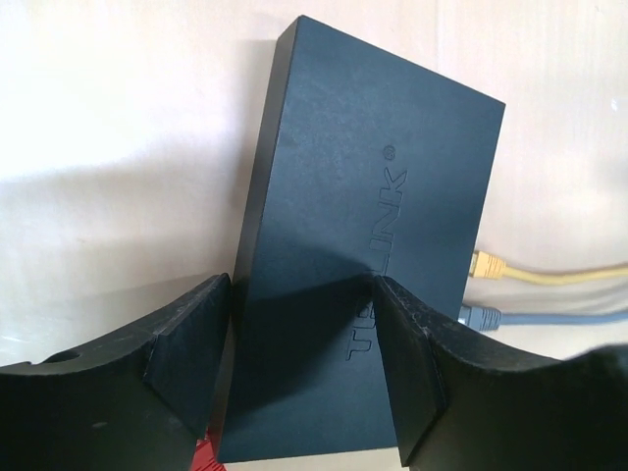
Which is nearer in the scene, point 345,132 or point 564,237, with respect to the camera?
point 345,132

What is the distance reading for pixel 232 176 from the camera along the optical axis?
147mm

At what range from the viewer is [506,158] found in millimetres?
206

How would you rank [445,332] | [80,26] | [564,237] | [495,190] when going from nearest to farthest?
[445,332]
[80,26]
[495,190]
[564,237]

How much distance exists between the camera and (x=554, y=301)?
0.242 metres

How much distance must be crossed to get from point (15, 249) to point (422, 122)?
0.146 meters

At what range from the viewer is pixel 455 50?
0.181m

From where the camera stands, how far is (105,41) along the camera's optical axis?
0.124 meters

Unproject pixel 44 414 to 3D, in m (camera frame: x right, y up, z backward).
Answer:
(-0.037, -0.023, -0.051)

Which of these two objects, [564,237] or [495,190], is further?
[564,237]

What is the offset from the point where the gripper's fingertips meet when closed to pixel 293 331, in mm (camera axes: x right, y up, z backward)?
(-2, -16, 13)

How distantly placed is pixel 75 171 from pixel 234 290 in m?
0.067

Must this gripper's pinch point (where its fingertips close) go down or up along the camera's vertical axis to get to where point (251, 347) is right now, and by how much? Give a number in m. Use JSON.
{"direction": "down", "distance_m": 0.020}

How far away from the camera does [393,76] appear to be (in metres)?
0.137

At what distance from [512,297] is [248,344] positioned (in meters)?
0.167

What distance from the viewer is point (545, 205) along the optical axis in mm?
224

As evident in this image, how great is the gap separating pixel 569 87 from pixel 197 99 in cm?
20.8

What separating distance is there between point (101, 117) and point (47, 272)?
0.055 m

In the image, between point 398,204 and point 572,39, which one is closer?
point 398,204

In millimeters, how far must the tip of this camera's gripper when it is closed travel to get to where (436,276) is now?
56

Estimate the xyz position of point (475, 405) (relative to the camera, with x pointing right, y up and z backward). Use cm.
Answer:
(2.5, -2.6, -5.9)

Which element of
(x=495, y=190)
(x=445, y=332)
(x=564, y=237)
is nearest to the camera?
(x=445, y=332)

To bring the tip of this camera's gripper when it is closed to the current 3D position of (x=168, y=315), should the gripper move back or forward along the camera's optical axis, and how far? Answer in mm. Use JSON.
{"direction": "back", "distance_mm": 48}

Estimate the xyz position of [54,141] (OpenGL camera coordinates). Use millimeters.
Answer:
(-84, 32, -122)

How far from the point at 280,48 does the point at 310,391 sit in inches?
4.93

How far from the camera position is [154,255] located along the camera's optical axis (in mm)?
139

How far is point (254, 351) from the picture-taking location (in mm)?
132
